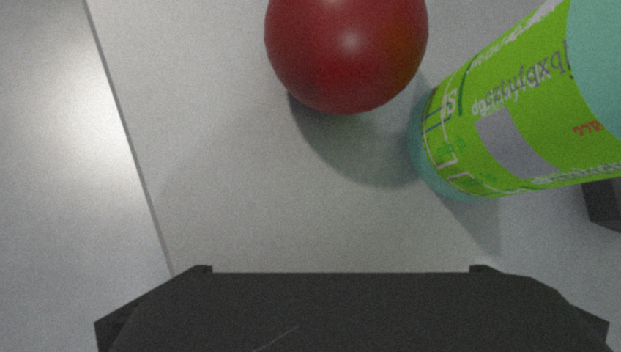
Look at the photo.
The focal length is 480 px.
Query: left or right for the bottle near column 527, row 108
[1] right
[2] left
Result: [1]
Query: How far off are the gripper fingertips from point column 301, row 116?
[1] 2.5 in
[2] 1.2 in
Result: [1]
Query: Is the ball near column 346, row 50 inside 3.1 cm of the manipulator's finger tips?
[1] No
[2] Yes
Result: [1]
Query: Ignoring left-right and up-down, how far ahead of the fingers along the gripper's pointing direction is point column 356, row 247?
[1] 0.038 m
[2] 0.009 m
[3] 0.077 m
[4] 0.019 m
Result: [4]
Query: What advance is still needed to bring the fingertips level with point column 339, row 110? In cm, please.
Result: 1.2 cm
